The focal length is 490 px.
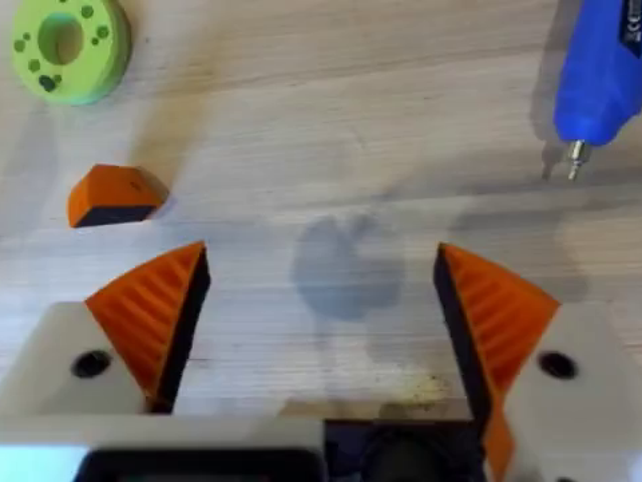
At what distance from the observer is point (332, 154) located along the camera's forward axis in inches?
13.50

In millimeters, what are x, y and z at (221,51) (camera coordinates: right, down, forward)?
(-72, -137, 350)

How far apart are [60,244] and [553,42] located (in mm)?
384

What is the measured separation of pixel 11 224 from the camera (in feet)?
1.28

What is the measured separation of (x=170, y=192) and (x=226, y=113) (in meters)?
0.07

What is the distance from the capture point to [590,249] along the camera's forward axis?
321mm

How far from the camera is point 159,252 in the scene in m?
0.37

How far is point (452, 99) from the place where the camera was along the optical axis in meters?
0.33

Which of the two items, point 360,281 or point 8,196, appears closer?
point 360,281

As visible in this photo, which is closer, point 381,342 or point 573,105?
point 573,105

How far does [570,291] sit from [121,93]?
349 millimetres

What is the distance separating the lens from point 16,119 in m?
0.38

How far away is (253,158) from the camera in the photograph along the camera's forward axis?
1.157 ft

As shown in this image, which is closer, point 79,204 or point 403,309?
point 79,204

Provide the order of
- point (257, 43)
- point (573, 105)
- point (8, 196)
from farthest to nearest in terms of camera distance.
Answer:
point (8, 196)
point (257, 43)
point (573, 105)

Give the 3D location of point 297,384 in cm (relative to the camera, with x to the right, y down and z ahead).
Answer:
(-1.7, 10.6, 36.2)

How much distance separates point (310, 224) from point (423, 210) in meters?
0.08

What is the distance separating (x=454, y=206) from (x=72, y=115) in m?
0.29

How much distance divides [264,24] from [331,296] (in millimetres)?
199

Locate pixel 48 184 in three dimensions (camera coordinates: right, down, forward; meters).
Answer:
(-0.215, -0.045, 0.382)

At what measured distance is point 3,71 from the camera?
38.0cm

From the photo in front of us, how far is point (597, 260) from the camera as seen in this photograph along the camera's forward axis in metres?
0.32

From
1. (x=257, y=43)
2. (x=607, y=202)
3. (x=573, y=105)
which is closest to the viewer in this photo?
(x=573, y=105)
